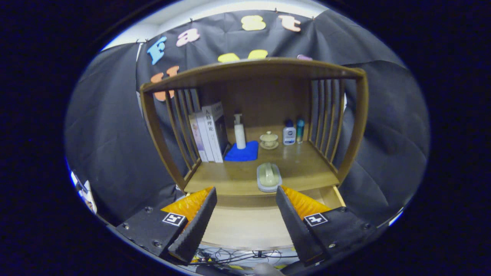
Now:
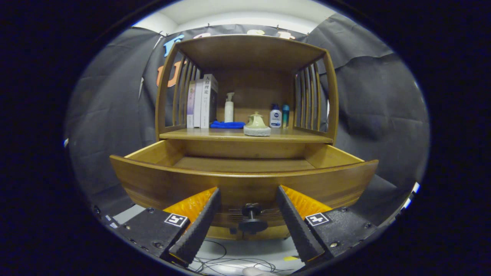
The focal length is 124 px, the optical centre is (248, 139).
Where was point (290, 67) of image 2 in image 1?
[305, 75]
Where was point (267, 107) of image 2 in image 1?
[279, 122]
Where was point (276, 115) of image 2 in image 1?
[290, 133]
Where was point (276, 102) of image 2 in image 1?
[290, 116]
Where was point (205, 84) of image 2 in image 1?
[206, 119]
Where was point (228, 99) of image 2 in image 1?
[237, 122]
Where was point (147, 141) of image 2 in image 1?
hidden
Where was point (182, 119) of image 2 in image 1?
[194, 154]
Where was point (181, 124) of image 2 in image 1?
[194, 160]
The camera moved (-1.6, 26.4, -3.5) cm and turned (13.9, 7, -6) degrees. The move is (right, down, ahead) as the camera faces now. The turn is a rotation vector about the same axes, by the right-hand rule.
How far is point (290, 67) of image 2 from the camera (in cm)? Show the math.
In image 1: (305, 75)
Lens distortion: too large to triangulate
Depth by eye ~ 50.1 cm
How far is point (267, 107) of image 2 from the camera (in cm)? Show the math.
In image 1: (279, 122)
Lens distortion: too large to triangulate
Depth by eye ~ 63.2 cm
